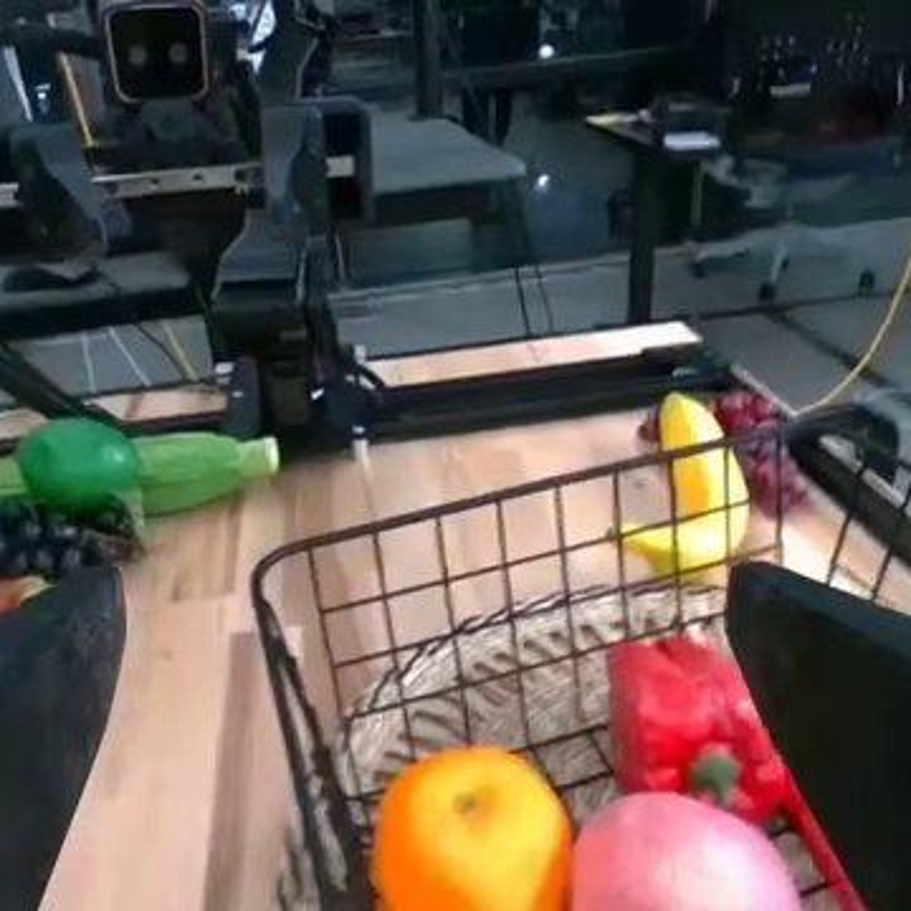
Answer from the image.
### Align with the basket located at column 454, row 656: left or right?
right

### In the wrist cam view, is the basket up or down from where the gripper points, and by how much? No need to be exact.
21 centimeters down.

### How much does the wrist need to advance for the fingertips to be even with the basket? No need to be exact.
29 centimeters.

